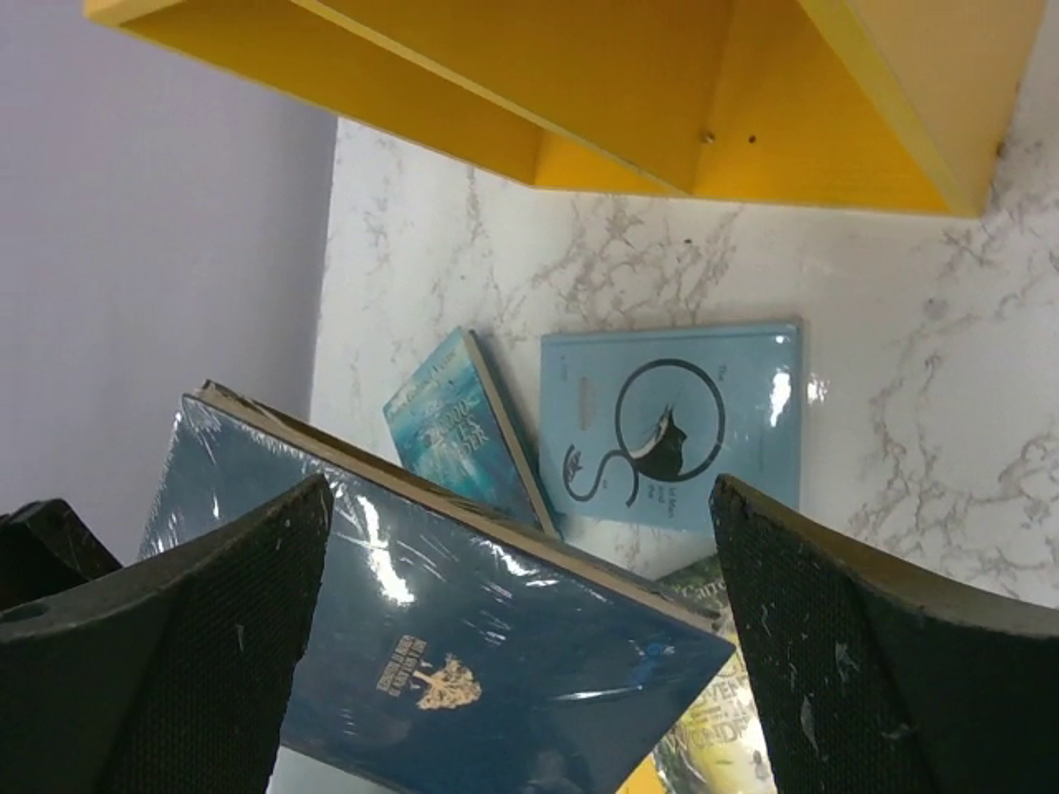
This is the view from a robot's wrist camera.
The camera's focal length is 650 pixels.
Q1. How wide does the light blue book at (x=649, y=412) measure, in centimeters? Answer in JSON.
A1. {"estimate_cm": 14.4}

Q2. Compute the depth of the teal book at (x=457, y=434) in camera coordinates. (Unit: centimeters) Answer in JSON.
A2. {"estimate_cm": 59.3}

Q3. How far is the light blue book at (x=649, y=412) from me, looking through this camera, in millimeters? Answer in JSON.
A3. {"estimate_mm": 484}

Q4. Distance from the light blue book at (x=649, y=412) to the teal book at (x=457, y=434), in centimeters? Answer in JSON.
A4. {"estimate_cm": 19.1}

